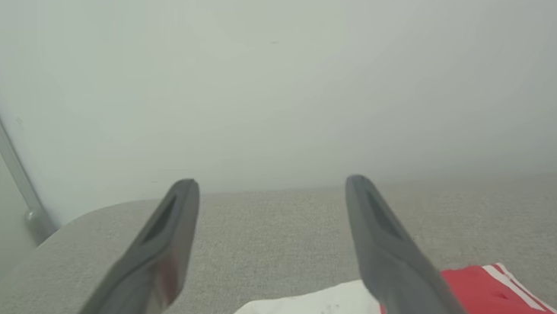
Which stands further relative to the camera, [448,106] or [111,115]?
[111,115]

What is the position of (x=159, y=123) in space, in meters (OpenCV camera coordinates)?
(-0.213, -0.060, 0.673)

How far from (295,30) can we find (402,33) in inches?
6.31

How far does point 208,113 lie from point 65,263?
12.92 inches

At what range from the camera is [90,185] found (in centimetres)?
75.7

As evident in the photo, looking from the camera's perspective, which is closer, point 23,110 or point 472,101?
point 472,101

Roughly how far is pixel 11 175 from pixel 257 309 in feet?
2.263

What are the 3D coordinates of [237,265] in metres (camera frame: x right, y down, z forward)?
(-0.038, 0.101, 0.347)

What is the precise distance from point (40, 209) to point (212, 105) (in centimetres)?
46.9

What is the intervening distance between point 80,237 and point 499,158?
63.5 centimetres

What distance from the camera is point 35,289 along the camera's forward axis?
0.374 metres

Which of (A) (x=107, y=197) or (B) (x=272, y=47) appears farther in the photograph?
(A) (x=107, y=197)

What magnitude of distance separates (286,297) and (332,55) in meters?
0.395

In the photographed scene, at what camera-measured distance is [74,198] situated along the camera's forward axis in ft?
2.558

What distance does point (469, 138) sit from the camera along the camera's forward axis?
1.956ft

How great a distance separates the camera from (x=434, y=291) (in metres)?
0.067

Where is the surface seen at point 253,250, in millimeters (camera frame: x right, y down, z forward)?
(-24, 92, 366)

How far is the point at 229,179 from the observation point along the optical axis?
700 mm

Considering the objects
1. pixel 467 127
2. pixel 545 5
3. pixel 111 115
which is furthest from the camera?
pixel 111 115

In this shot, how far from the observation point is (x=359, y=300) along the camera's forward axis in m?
0.283

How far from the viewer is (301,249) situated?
13.93 inches

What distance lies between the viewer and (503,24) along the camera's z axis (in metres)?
0.520

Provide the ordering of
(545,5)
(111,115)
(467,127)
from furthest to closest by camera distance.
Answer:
1. (111,115)
2. (467,127)
3. (545,5)
